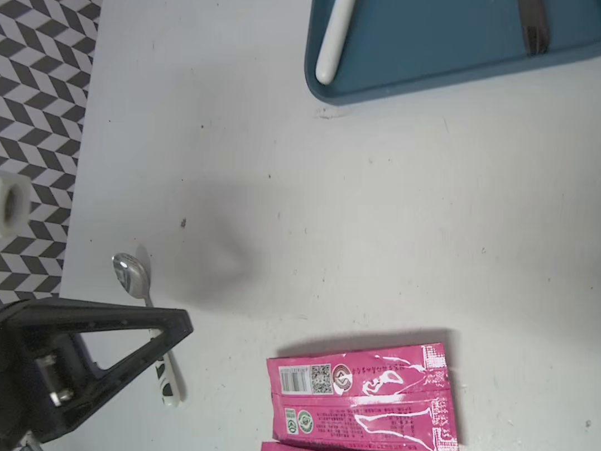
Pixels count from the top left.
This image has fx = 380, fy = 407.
| camera depth of pixel (158, 1) | 520 mm |
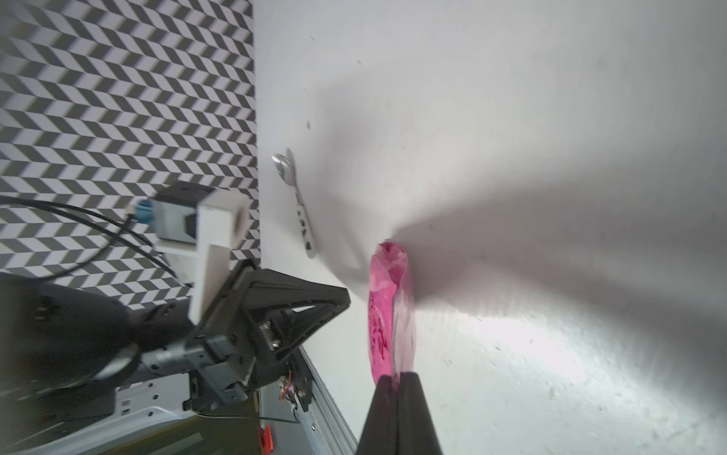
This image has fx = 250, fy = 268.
| camera depth of pixel (548, 137) | 109 mm |
